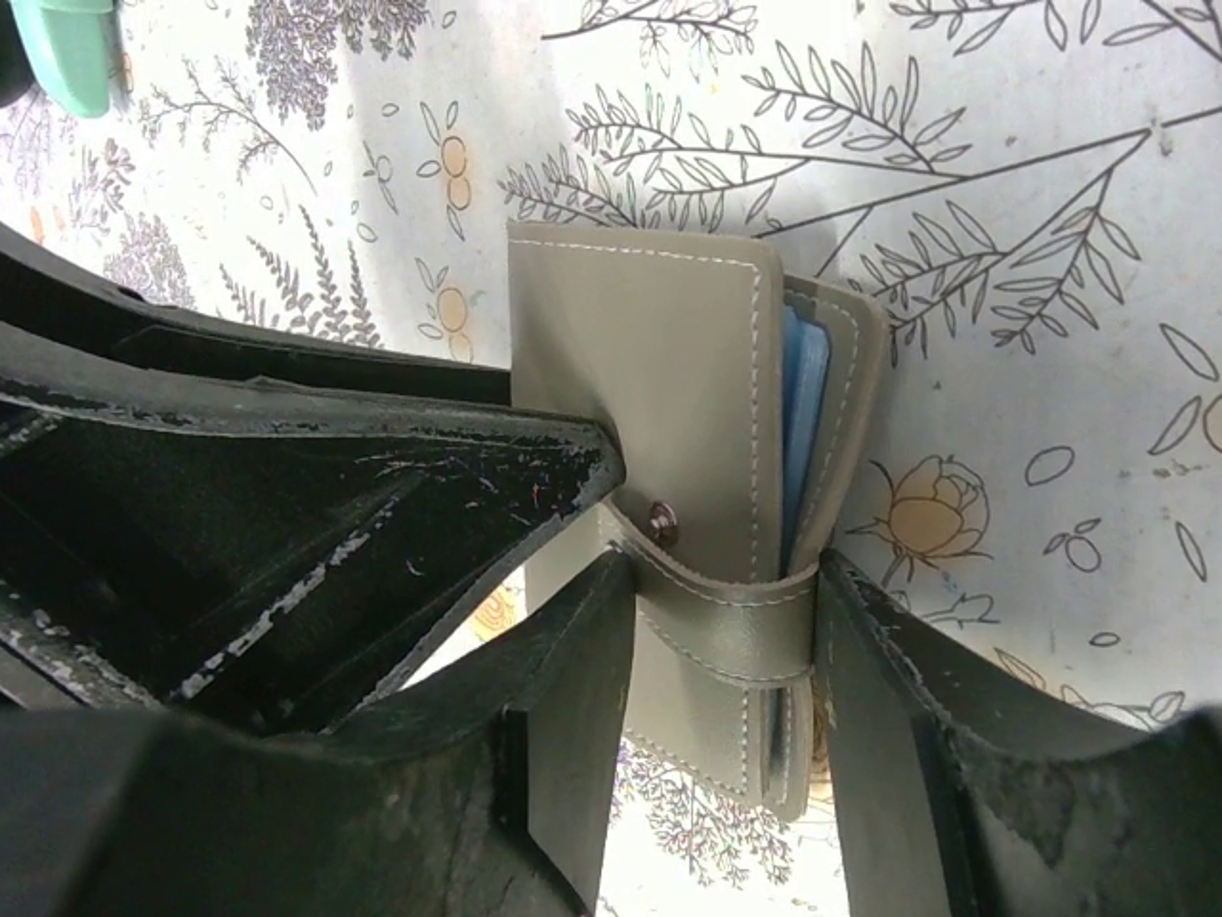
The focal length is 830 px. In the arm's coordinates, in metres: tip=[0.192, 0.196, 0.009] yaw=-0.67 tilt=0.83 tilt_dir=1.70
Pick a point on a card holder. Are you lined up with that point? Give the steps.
Card holder: at (650, 329)
Going straight down, the gripper lands at: (723, 569)
Gap right in the image ≈ -0.017 m
Gap up in the image ≈ 0.042 m
Image right, in the arm's axes = (cos(yaw), sin(yaw)) = (cos(-0.67), sin(-0.67)) = (0.784, -0.621)
Image up, in the arm's axes = (-sin(yaw), cos(yaw)) = (0.621, 0.784)
Move = gap right × image right + gap up × image up = -0.017 × (0.784, -0.621) + 0.042 × (0.621, 0.784) = (0.013, 0.043) m
Target = tip + move = (0.192, 0.196) + (0.013, 0.043) = (0.205, 0.239) m
Distance to move = √(0.013² + 0.043²) = 0.045 m
Lined up (within 0.02 m)? 0.045 ≥ 0.02, so no
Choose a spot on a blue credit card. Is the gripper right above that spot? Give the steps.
Blue credit card: at (806, 344)
Going straight down, the gripper lands at: (723, 569)
Gap right in the image ≈ 0.012 m
Gap up in the image ≈ 0.041 m
Image right, in the arm's axes = (cos(yaw), sin(yaw)) = (cos(-0.67), sin(-0.67)) = (0.784, -0.621)
Image up, in the arm's axes = (-sin(yaw), cos(yaw)) = (0.621, 0.784)
Move = gap right × image right + gap up × image up = 0.012 × (0.784, -0.621) + 0.041 × (0.621, 0.784) = (0.035, 0.025) m
Target = tip + move = (0.192, 0.196) + (0.035, 0.025) = (0.227, 0.221) m
Distance to move = √(0.035² + 0.025²) = 0.043 m
Lined up (within 0.02 m)? 0.043 ≥ 0.02, so no
